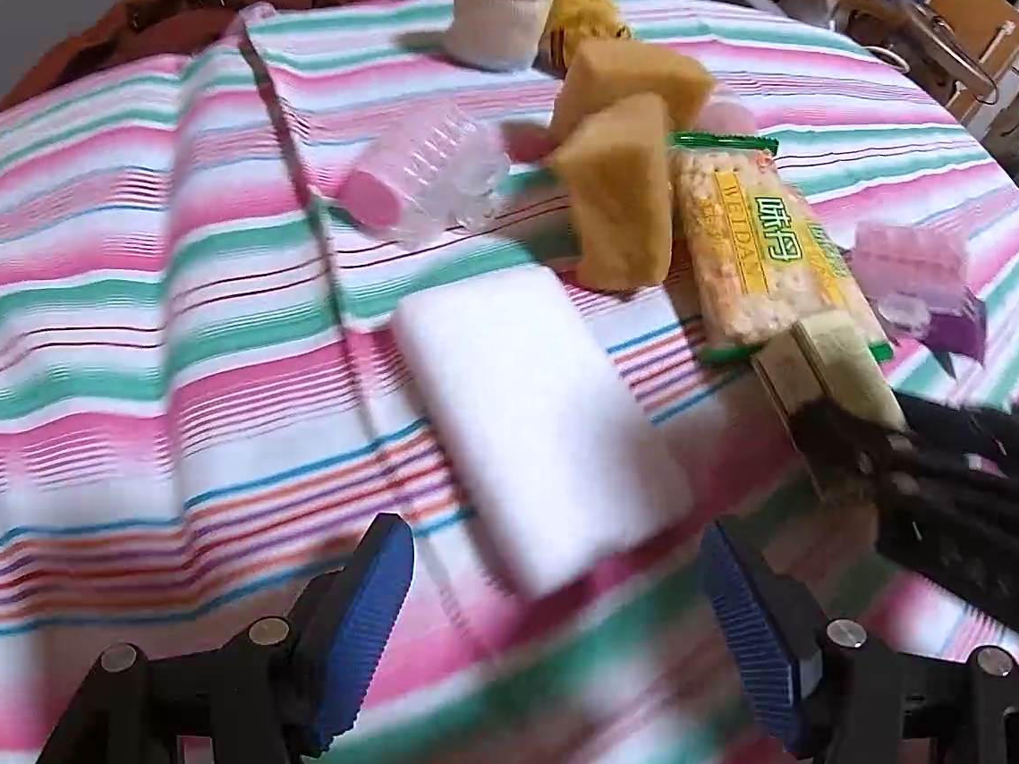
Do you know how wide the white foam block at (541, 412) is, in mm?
56 millimetres
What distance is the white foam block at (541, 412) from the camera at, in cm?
15.3 centimetres
